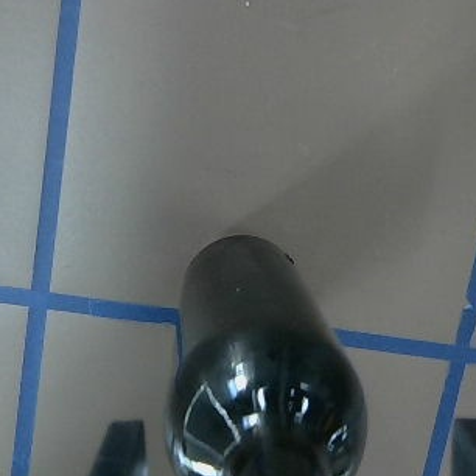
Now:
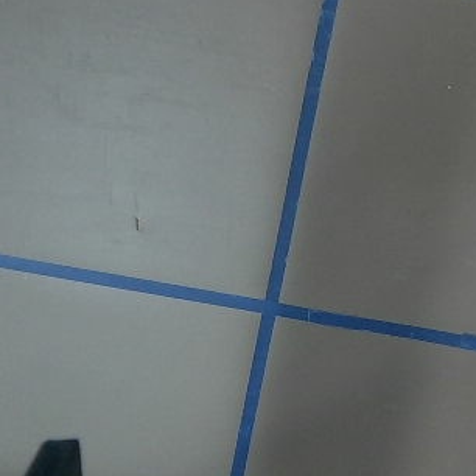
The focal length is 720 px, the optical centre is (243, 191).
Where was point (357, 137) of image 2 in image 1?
[133, 71]
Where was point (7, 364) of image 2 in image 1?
out of view
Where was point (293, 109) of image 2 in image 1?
[46, 36]
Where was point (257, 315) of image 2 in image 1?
[23, 309]
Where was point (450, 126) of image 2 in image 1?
[252, 55]
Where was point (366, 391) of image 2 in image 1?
hidden
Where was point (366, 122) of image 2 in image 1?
[143, 50]
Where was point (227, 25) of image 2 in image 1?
out of view
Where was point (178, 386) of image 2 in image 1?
out of view
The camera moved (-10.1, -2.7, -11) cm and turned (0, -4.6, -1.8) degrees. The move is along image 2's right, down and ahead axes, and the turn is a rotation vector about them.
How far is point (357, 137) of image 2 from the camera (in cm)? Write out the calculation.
Same point in image 1: (133, 71)
Lens distortion: small
With the camera's turn undone = (133, 71) rotated by (0, 4.6, 1.8) degrees = (195, 70)
Parallax in x = 195 - 357 = -162 px
Pixels from centre = 195 - 243 = -48 px
Depth = (focal length × move right - pixels from centre × move ahead) / parallax = (720 × (-10.1) - (-48) × (-11)) / (-162) = (-7272 - 528) / (-162) = -7800 / (-162) = 48.1 cm
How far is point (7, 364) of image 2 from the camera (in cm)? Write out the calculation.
Same point in image 1: out of view, so can't triangulate
Depth ≈ 53.0 cm
